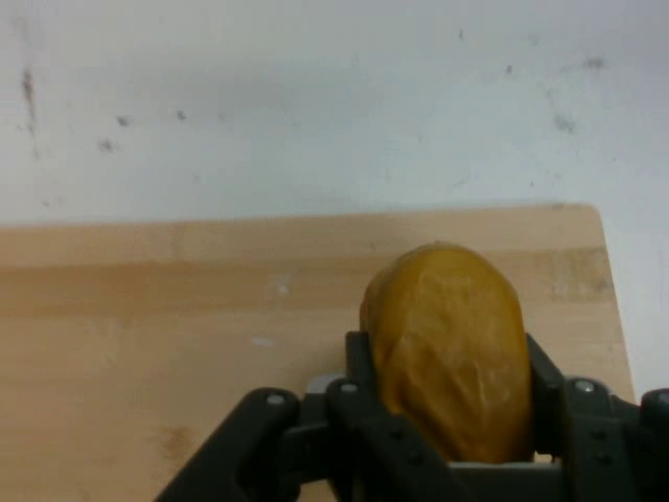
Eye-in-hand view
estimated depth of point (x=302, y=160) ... 31.8 cm
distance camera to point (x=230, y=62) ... 33.7 cm
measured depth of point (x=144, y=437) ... 26.7 cm
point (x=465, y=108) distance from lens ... 32.3 cm
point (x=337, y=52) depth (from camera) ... 33.6 cm
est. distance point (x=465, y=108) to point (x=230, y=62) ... 12.6 cm
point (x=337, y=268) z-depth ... 28.8 cm
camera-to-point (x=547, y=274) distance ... 28.3 cm
